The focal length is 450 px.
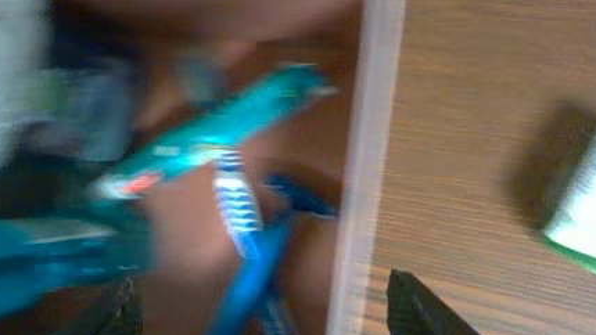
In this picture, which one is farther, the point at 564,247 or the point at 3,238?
the point at 564,247

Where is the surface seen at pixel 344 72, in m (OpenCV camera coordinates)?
(0.025, -0.052, 0.245)

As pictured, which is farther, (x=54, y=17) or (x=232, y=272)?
(x=232, y=272)

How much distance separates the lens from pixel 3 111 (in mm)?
166

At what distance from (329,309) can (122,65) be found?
17.0 cm

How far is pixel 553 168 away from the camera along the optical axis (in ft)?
0.74

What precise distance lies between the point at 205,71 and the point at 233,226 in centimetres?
9.0

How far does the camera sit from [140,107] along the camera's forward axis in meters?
0.26

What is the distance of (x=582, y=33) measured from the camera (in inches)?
8.93

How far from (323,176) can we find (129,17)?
135 millimetres

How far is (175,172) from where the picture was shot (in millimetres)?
236

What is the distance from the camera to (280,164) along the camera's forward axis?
250 mm

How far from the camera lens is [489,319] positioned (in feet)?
0.75

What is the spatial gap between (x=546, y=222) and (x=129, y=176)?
0.680ft

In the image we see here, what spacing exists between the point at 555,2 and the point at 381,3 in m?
0.13

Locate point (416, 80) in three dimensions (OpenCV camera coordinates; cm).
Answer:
(6.1, -4.6, 24.0)

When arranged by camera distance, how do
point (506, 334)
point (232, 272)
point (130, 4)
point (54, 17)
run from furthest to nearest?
point (232, 272), point (506, 334), point (130, 4), point (54, 17)

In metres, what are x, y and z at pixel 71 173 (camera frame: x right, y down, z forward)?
(-0.126, 0.004, 0.239)

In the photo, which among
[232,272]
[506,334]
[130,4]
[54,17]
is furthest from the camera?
[232,272]

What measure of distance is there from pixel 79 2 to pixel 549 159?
0.24 m

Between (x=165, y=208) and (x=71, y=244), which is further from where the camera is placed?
(x=165, y=208)

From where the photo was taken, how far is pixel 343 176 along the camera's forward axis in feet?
0.80

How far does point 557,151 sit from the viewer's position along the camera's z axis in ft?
0.74
